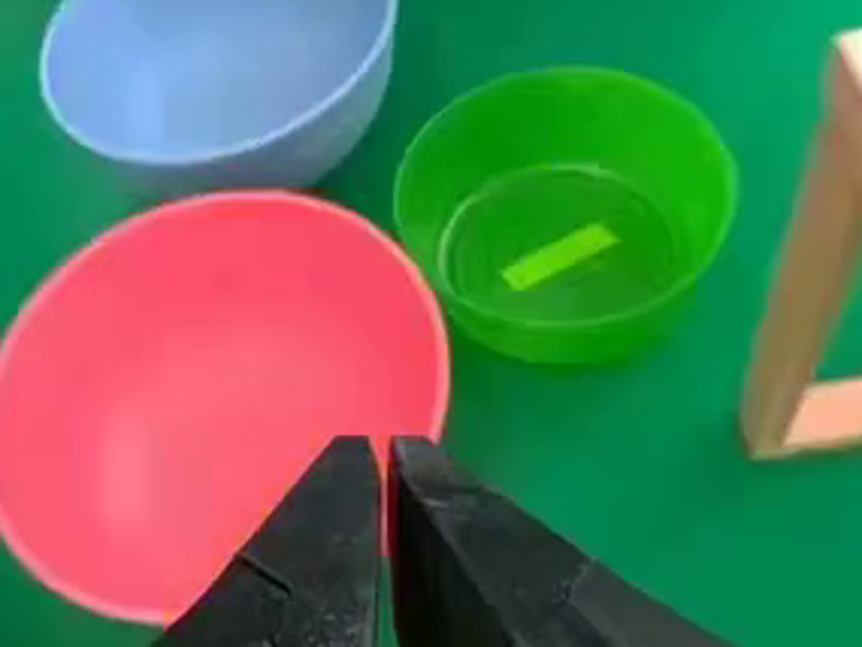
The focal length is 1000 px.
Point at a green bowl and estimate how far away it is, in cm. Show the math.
Pixel: (567, 249)
Edges: (414, 136), (696, 277)
Size in pixels = √((696 - 414)² + (277 - 136)²) = 315 px
Real size ≈ 11.6 cm
Depth = focal length × real size / size in pixels = 1000 × 11.6 / 315 = 36.8 cm
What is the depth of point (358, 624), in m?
0.067
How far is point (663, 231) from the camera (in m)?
0.379
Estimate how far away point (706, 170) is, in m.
0.360
